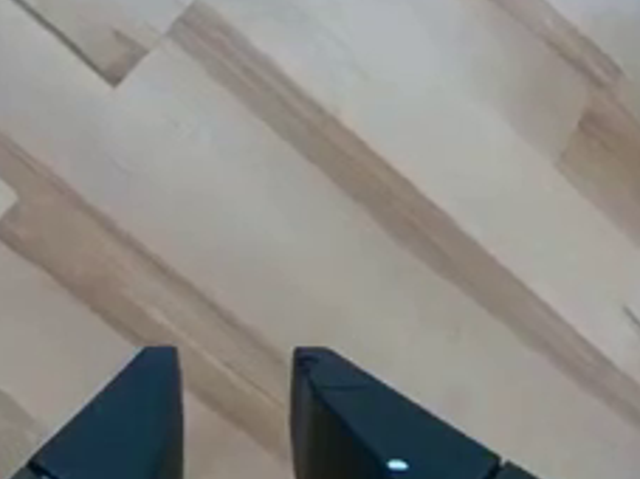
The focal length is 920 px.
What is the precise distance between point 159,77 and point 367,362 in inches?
4.09

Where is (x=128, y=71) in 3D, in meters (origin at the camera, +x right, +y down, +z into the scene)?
(-0.056, -0.049, 0.262)

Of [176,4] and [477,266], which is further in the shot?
[477,266]

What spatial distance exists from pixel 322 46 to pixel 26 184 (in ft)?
0.358

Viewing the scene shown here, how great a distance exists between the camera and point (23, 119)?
24.3 cm

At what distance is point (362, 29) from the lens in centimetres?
30.6

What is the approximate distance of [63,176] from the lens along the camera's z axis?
0.802 feet

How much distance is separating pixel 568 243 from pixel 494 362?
0.053 meters

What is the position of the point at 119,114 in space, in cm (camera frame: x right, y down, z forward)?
(-5.8, -3.6, 25.8)

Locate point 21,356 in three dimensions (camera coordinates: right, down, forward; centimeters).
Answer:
(-7.7, 3.0, 22.7)

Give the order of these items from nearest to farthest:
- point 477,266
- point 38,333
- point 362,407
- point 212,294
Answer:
point 362,407 → point 38,333 → point 212,294 → point 477,266

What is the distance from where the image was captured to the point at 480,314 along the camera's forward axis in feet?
0.980

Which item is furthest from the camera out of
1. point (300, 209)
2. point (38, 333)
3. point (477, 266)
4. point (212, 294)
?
point (477, 266)

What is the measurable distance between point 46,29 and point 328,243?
0.341 ft

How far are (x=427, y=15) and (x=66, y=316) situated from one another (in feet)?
0.540

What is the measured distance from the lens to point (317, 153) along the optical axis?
0.286 meters

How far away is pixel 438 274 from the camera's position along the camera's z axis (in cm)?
29.5

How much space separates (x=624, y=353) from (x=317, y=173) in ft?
0.399

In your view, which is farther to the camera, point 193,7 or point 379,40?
point 379,40

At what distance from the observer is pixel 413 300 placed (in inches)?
11.34

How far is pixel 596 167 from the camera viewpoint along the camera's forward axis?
0.339m

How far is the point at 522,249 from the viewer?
313mm
